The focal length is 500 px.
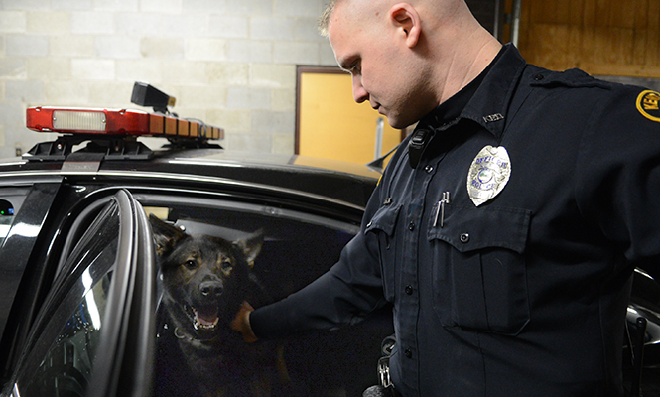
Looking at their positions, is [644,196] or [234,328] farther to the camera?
[234,328]

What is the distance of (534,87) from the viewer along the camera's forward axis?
699 mm

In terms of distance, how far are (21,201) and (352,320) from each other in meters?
0.82

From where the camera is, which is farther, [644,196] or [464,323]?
[464,323]

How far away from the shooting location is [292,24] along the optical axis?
4.30 metres

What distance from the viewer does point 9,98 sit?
4.30 meters

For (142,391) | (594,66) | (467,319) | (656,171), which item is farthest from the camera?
(594,66)

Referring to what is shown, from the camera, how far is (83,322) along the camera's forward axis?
0.53 meters

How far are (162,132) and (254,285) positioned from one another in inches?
20.7

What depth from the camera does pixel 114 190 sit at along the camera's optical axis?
1.15 m

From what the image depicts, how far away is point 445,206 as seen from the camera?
72cm

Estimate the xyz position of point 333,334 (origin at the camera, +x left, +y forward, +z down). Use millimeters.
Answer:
(-8, 1066, 291)

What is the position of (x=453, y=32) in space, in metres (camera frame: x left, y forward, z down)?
(-0.18, 0.73, -0.24)

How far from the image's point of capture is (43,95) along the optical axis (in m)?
4.30

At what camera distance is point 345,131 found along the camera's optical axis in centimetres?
443

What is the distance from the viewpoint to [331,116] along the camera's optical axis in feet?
14.5

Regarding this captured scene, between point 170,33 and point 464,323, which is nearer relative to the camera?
point 464,323

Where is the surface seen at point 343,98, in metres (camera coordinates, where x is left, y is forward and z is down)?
(-0.12, 4.41, -0.88)

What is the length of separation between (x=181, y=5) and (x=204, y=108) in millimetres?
876

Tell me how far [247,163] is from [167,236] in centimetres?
28

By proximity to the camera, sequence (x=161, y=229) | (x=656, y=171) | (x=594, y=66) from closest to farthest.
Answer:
(x=656, y=171) < (x=161, y=229) < (x=594, y=66)

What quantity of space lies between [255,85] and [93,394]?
13.6ft

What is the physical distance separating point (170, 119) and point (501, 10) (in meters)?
3.50
